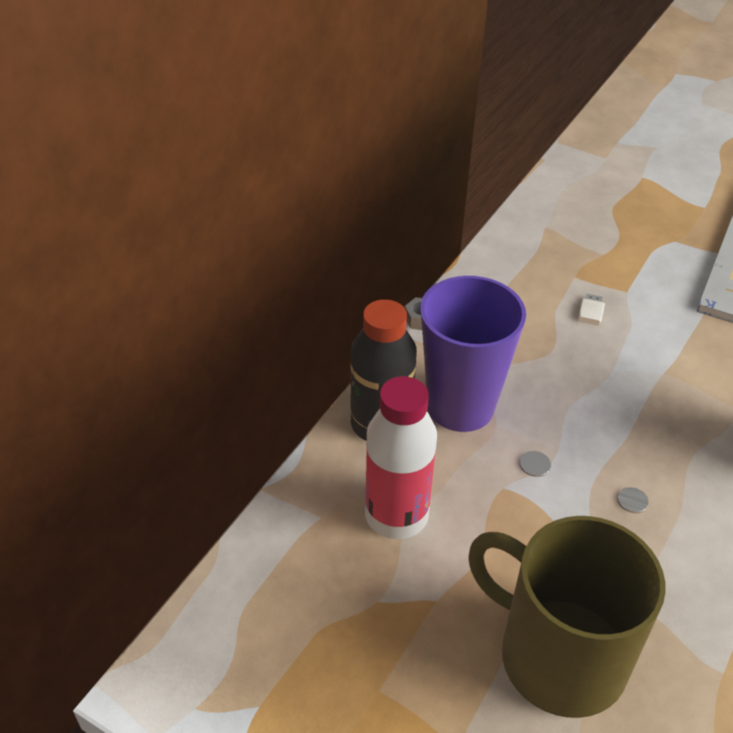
Query: How far is it from the surface at (11, 242) over to the cup @ (466, 366)? Give it in inches. Format: JSON
Result: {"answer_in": 16.0}
Query: How far into the scene is the cup @ (466, 366), counting from the camera? Give it in inches. Format: JSON
Result: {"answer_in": 26.9}
Query: Compare the depth of the bottle @ (400, 460) and the plug @ (591, 309). Which is farther? Format: JSON
Result: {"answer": "plug"}
Query: Camera-wise, the surface at (537, 165) or the coin @ (535, 463), which is closer? Format: JSON
Result: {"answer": "coin @ (535, 463)"}
Query: depth of the surface at (638, 575)
Give it in inches. Format: JSON
Result: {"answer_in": 22.7}
Query: What distance is there between the plug @ (591, 309) and the coin @ (535, 463)? Give it in inches. Format: JSON
Result: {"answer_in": 7.1}
Query: Taking depth into account, what's the distance between the bottle @ (400, 460) and the surface at (262, 263)? Give it in inches. Format: JSON
Result: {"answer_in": 25.2}
Query: From the camera, how far is the surface at (399, 459)? Give it in inches. Format: JSON
Result: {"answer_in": 24.2}
